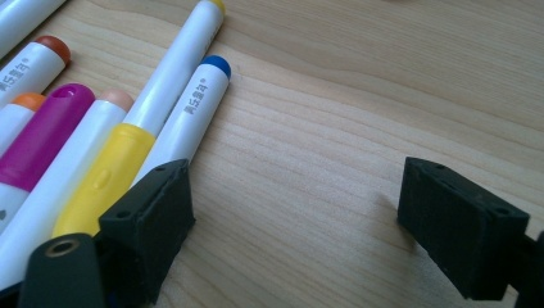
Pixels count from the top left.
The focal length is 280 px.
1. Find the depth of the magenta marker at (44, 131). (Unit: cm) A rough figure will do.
10 centimeters
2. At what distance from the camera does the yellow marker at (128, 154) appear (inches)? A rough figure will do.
4 inches
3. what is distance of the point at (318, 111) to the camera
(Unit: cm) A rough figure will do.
13 centimeters
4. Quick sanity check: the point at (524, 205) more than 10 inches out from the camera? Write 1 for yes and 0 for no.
0
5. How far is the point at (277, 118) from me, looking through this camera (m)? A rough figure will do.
0.12 meters
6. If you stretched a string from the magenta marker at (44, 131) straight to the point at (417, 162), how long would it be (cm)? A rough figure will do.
13 centimeters
